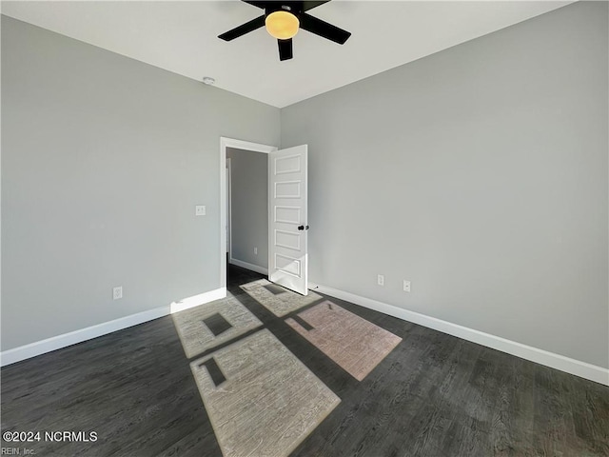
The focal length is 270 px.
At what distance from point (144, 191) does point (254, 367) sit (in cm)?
216

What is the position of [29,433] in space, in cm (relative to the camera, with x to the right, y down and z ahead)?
(-160, 119, 154)

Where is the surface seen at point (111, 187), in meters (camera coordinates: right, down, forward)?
(-1.93, -0.42, 2.66)

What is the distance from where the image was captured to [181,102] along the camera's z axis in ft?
10.2

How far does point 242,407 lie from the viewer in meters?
1.76

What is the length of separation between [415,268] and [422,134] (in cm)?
143

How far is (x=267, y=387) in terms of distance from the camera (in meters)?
1.94

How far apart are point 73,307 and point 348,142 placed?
344 centimetres

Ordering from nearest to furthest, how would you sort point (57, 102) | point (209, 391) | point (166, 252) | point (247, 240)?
point (209, 391) → point (57, 102) → point (166, 252) → point (247, 240)

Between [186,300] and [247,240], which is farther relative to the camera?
[247,240]

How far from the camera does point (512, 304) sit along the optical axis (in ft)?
7.68

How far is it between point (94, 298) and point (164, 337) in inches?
30.6

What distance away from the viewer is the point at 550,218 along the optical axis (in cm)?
213

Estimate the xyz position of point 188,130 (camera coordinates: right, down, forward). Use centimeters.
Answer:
(-140, -118, 321)

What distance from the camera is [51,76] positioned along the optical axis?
7.57 ft

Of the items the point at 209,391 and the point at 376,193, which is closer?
the point at 209,391

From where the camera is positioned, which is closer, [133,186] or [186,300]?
[133,186]

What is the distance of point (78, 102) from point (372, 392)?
11.5 feet

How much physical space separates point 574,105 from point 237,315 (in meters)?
3.62

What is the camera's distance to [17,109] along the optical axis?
7.10 feet

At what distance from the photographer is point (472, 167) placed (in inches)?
97.7

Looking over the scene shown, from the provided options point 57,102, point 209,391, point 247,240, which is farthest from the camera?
point 247,240

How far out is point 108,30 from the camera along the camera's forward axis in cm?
230
